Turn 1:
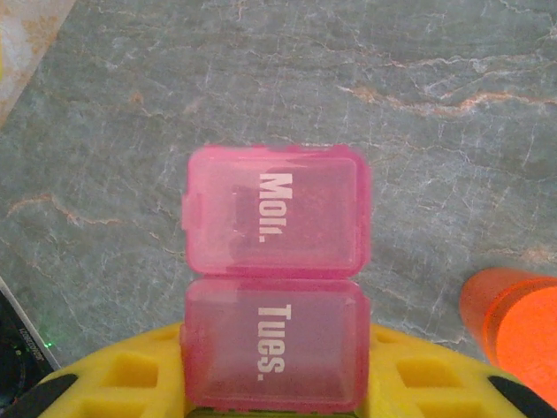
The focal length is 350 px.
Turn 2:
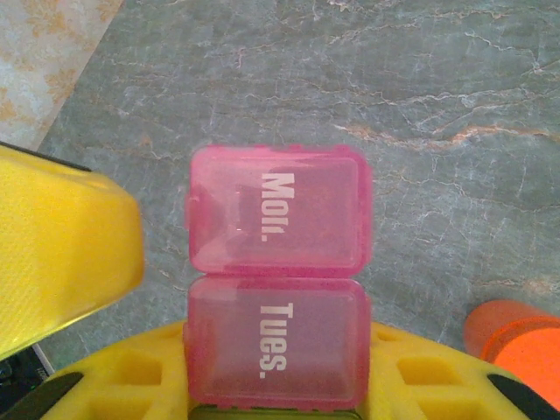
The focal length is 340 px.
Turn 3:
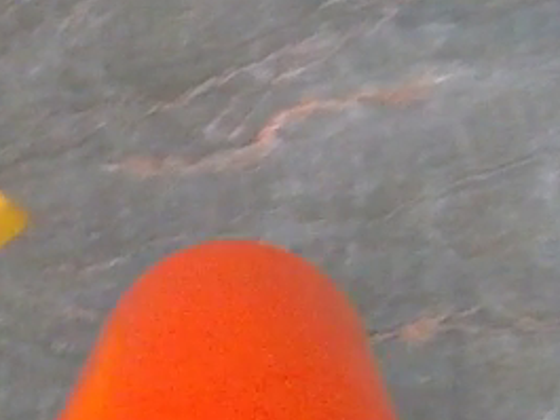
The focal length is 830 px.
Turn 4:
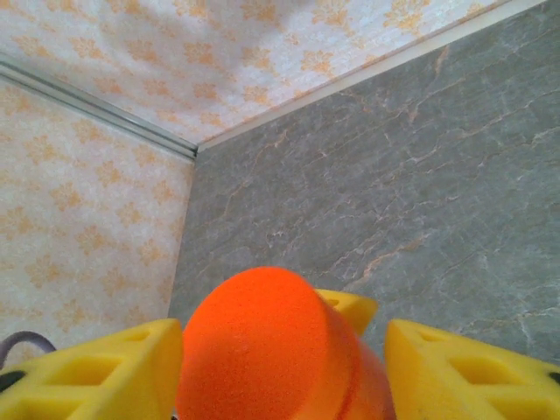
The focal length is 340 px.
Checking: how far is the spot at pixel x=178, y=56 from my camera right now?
55.6 centimetres
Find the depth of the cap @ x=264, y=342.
8.9 centimetres
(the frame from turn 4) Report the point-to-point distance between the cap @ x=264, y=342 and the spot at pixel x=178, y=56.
57.0 centimetres
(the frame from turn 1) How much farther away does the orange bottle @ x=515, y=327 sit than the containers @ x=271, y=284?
5.8 centimetres
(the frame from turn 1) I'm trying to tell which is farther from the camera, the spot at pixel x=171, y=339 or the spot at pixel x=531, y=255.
The spot at pixel x=531, y=255
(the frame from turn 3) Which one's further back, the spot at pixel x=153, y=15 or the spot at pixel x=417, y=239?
The spot at pixel x=153, y=15
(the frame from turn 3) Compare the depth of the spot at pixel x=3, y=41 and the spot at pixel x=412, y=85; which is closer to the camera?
The spot at pixel x=412, y=85
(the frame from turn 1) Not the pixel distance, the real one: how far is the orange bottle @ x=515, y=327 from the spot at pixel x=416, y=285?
11.4 centimetres
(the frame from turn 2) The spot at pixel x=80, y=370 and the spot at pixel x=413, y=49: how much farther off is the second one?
21.3 centimetres
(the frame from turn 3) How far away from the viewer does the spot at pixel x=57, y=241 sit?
44.5 centimetres
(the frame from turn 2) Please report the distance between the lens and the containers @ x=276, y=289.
7.2 centimetres
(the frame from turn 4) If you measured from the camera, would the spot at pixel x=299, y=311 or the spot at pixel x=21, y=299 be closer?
The spot at pixel x=299, y=311
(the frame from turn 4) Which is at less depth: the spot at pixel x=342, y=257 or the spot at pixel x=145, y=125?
The spot at pixel x=342, y=257
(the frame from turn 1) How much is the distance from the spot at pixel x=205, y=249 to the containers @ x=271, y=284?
1.6 centimetres
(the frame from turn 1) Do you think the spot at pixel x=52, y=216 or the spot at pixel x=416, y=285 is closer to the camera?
The spot at pixel x=416, y=285
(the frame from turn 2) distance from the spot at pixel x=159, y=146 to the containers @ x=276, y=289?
34.0 centimetres
